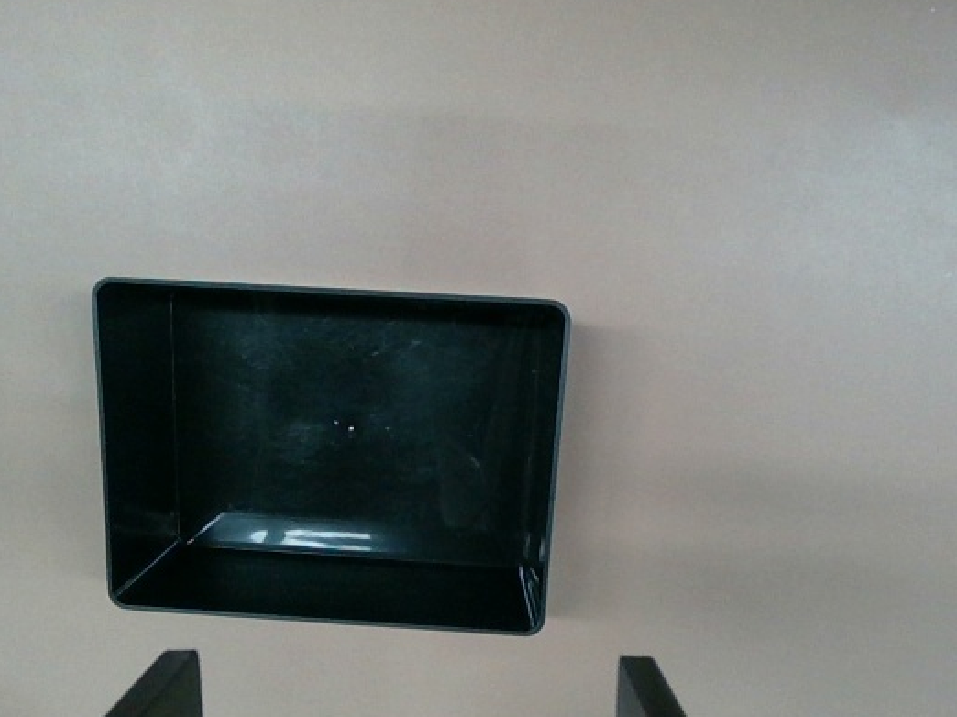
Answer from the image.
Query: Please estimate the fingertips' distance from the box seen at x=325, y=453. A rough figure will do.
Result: About 44 cm.
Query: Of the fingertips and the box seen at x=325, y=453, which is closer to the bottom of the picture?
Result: The fingertips.
